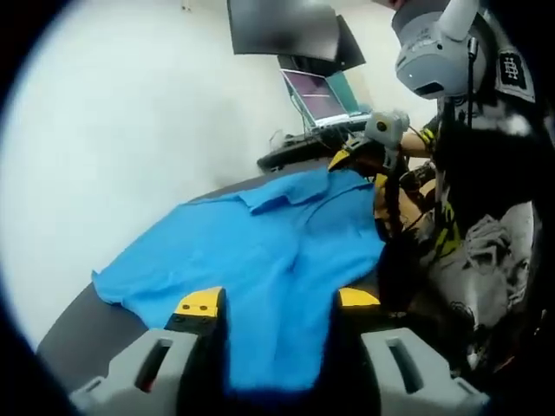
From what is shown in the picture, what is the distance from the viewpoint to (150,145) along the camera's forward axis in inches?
23.56

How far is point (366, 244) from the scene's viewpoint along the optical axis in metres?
0.155

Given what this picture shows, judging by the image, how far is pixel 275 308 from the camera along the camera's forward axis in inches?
4.43

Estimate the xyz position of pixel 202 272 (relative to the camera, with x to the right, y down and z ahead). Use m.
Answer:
(-0.091, 0.073, 0.187)

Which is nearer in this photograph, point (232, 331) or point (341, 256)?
point (232, 331)

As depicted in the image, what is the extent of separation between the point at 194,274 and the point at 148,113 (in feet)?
2.616

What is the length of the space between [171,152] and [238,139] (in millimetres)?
572

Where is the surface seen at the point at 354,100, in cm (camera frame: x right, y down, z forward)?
(37.6, -56.4, 78.0)

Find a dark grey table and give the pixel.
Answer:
[82,325]

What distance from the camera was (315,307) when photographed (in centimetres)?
11.1

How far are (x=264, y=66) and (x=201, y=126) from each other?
135.2 centimetres

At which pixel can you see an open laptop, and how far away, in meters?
(320,96), 0.626 meters

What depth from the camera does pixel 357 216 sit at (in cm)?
20.6

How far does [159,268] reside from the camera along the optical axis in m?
0.233

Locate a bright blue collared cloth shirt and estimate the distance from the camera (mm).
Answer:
(260,260), 173 mm

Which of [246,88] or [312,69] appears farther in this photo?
[246,88]

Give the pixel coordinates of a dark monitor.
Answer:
[282,28]

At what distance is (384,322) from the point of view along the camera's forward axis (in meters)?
0.063

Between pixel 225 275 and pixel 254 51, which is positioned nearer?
pixel 225 275

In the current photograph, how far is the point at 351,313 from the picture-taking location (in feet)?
0.255

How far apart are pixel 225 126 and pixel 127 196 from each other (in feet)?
2.528
